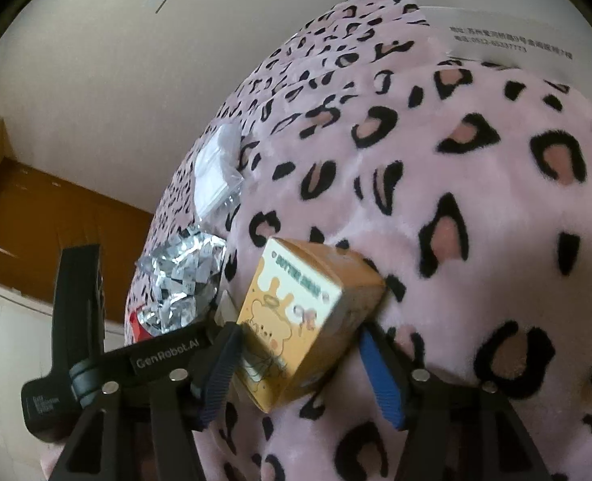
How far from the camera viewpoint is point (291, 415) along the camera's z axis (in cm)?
11.3

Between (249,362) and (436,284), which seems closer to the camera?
(436,284)

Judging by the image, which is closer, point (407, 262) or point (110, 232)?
point (407, 262)

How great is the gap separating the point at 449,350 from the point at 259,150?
21.6 cm

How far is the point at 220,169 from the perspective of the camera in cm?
21.6

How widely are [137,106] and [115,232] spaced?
37.77 inches

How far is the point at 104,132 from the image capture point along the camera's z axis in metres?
1.06

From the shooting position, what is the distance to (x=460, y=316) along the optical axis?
76mm

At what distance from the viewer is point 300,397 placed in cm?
10.5

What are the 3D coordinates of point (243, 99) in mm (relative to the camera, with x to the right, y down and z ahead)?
(-99, -268, 409)

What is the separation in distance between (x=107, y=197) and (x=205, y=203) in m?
1.91

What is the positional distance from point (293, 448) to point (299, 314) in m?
0.08

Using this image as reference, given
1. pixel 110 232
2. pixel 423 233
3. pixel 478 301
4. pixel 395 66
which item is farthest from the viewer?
pixel 110 232

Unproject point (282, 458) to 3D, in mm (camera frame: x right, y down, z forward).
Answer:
(-8, 120, 98)

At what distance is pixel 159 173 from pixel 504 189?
176.4 cm

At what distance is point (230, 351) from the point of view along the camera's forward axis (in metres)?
0.10

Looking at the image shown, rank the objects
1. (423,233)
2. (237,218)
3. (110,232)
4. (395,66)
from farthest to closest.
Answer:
(110,232), (237,218), (395,66), (423,233)

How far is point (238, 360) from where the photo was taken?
4.19 inches

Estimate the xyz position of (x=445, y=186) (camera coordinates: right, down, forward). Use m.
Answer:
(0.066, -0.025, 0.094)

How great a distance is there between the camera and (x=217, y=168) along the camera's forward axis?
0.723ft

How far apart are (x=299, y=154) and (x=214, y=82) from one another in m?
1.15

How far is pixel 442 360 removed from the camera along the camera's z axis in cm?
7.3

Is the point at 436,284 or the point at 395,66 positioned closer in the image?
the point at 436,284
